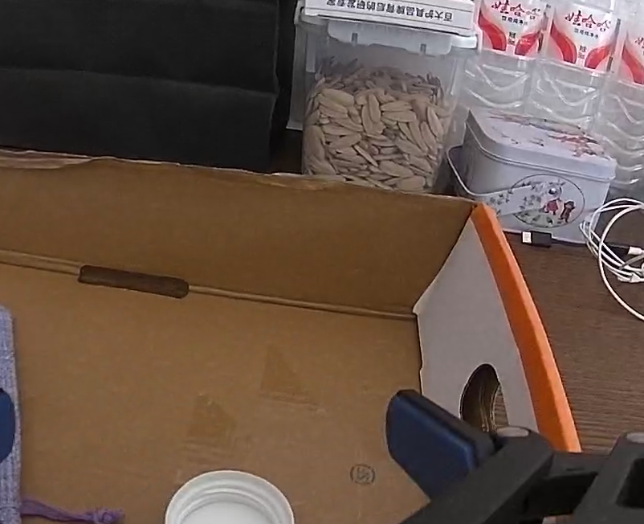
Query: Tell me if the spot at 91,313 is nearer to the camera than 19 inches.
Result: Yep.
Query: The spot at 621,412 is how far from the camera?
Result: 10.6 inches.
Query: What's the distance between the spot at 91,313 and the spot at 523,191?
Result: 11.2 inches.
Query: is the camera less than 5 inches away from the spot at 389,363
Result: Nope.
